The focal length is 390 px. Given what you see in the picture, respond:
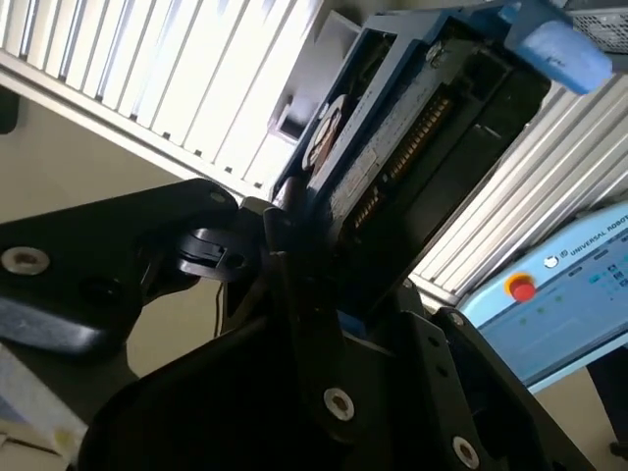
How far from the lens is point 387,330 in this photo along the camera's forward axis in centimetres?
10.5

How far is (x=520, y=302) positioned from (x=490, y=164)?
51.4cm

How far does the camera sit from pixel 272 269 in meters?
0.094

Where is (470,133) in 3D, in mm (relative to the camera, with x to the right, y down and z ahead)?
(37, -24, 91)

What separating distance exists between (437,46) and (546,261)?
48.0 cm

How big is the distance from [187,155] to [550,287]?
501mm

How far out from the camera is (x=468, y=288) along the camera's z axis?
0.554 meters

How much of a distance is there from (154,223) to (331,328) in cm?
4.7

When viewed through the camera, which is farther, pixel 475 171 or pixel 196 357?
pixel 475 171

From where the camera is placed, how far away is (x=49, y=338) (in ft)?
0.202

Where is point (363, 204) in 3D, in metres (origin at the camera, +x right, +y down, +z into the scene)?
(0.013, -0.008, 0.104)

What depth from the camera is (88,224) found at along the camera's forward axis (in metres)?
0.079

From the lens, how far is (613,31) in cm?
34.0

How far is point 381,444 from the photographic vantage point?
0.069m

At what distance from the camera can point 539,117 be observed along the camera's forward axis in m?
0.438

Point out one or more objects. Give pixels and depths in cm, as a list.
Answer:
- light blue pendant (559, 294): 52.4 cm

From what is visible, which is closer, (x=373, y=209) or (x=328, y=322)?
(x=328, y=322)

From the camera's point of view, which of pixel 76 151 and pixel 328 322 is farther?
pixel 76 151
